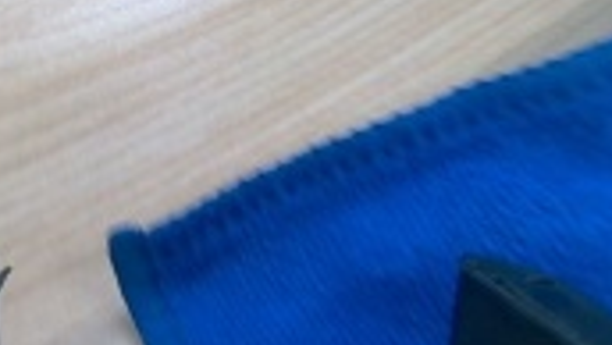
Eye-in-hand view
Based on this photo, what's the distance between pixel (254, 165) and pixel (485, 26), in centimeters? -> 5.5 cm
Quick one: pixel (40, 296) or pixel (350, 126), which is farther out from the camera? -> pixel (350, 126)
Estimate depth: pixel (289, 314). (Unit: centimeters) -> 11.8 cm
